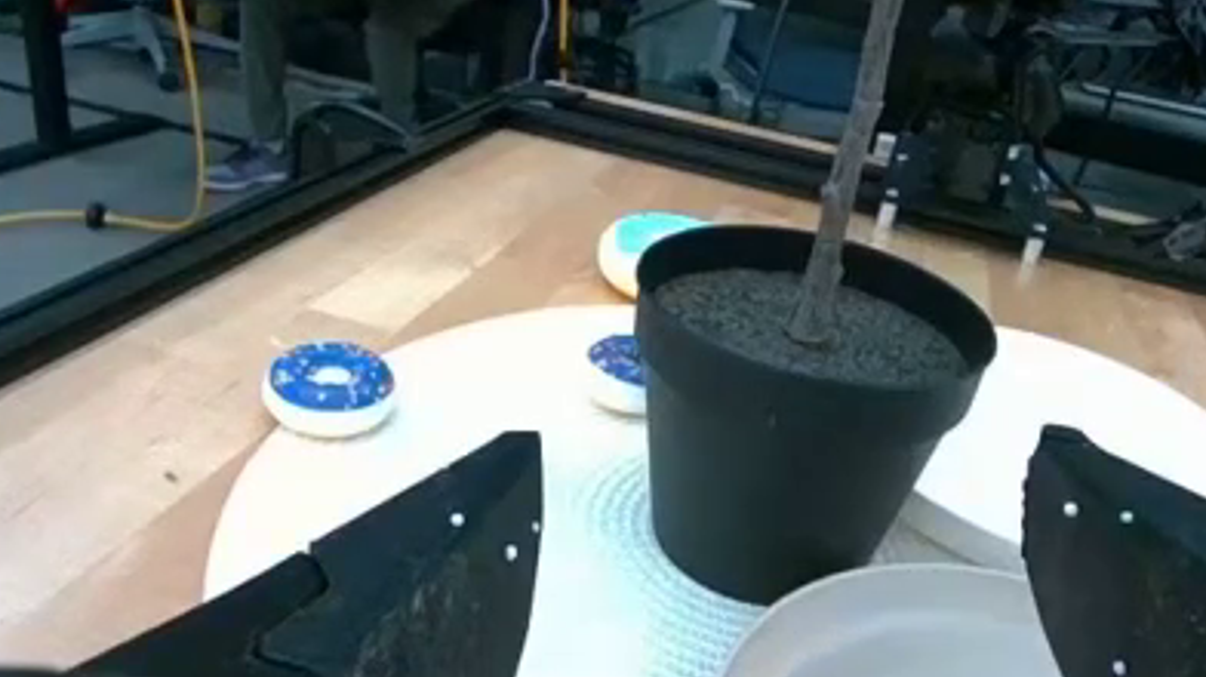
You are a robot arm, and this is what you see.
[request] Does the blue-iced donut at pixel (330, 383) come in narrower than 0.06 metres? Write 1 for yes and 0 for no.
[reply] 1
[request] Find the matte black round pot at pixel (789, 450) in the image. Is the blue-iced donut to the right or left of it?
[reply] Left.
